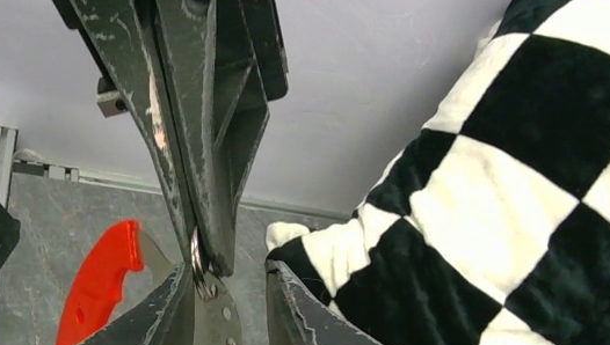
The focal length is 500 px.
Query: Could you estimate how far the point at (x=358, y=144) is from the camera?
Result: Depth: 88.1 cm.
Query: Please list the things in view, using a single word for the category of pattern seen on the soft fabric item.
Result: Checkered
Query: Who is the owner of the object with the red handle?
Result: The photo cannot tell who owns the object with the red handle.
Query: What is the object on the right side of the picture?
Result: It is a soft fabric item, resembling a pillow or blanket.
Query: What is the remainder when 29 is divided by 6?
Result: The remainder is 5.
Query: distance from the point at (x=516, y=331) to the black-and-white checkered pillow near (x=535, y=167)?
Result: Just about 17.8 cm.
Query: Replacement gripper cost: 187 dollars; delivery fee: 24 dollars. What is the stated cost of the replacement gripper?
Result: 187 dollars
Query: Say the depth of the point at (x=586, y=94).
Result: The camera is 59.8 cm from the point at (x=586, y=94).
